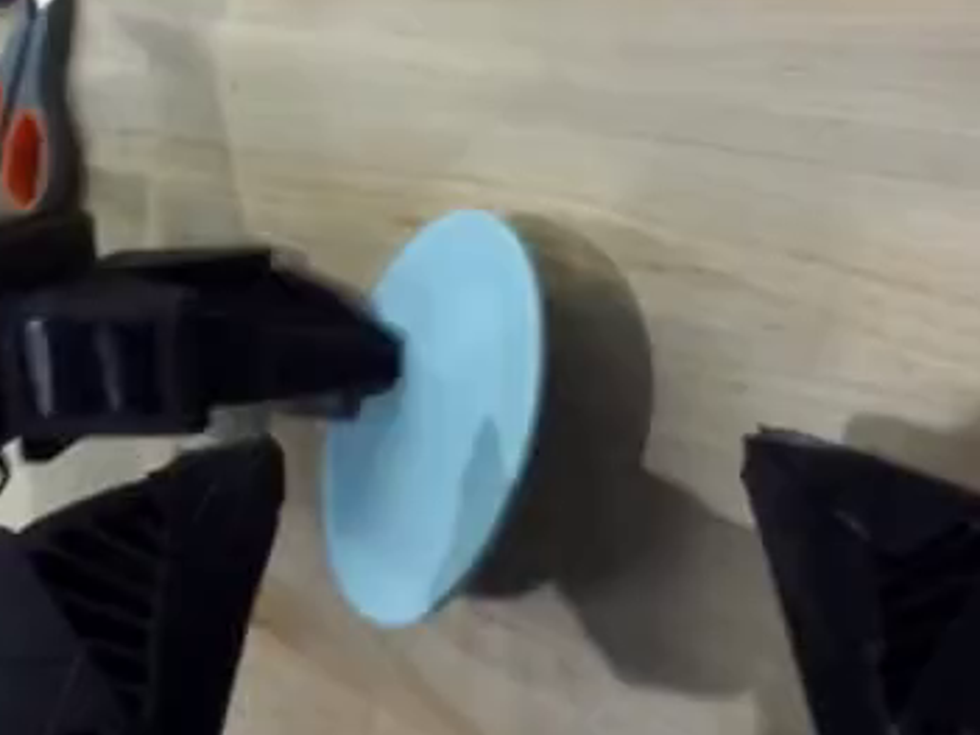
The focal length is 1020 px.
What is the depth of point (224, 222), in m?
0.372
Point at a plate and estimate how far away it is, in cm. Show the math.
Position in the image: (439, 415)
Edge pixels: (370, 622), (502, 219)
Size in pixels = √((502 - 370)² + (622 - 219)²) = 424 px
True size ≈ 11.4 cm
Distance = focal length · true size / size in pixels = 1020 · 11.4 / 424 = 27.4 cm
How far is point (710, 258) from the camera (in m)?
0.265
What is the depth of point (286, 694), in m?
0.341
